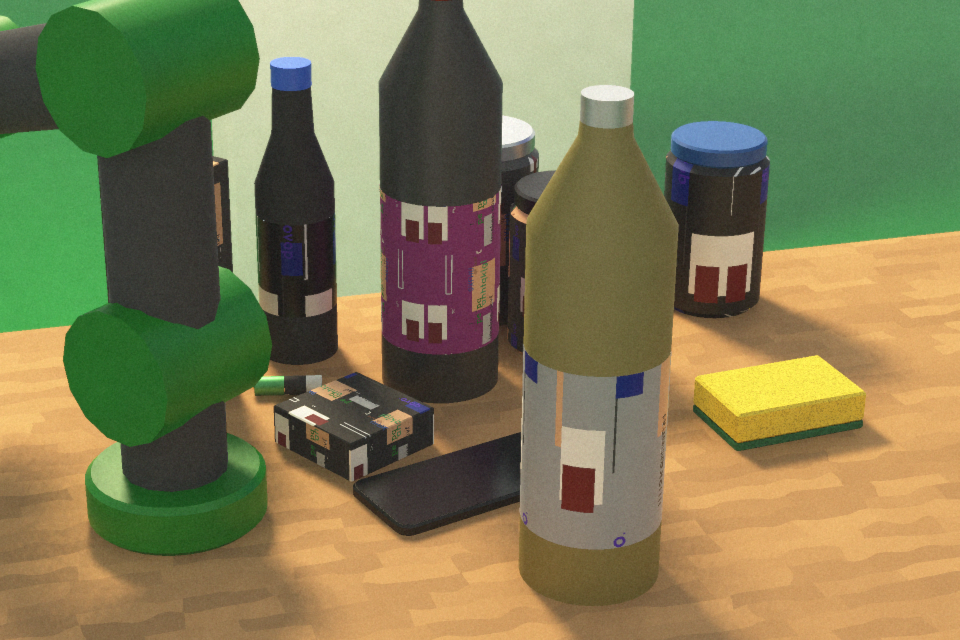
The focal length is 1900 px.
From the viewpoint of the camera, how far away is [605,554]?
44.95 inches

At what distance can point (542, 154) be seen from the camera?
123.52 inches

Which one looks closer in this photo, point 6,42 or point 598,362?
point 598,362

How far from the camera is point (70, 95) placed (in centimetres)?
110.5

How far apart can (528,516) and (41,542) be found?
316 mm

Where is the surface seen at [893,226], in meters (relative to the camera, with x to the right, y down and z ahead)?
(0.772, -0.175, 3.549)

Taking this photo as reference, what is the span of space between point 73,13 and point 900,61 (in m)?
3.691

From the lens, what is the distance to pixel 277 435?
1338 mm

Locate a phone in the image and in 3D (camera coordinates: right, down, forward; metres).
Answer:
(445, 487), at (-0.023, 0.112, 1.271)

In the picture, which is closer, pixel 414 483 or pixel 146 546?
pixel 146 546

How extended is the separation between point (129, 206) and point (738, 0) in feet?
13.363

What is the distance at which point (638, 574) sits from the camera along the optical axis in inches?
45.62

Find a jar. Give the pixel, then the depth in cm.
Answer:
[718, 216], 150.4 cm

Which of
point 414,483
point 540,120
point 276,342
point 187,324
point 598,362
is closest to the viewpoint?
point 598,362

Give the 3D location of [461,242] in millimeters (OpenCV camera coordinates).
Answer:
(-13, -55, 1352)

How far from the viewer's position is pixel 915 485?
1.297 meters

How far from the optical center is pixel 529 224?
1.092 m

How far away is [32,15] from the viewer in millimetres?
4818

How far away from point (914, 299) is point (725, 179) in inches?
8.50
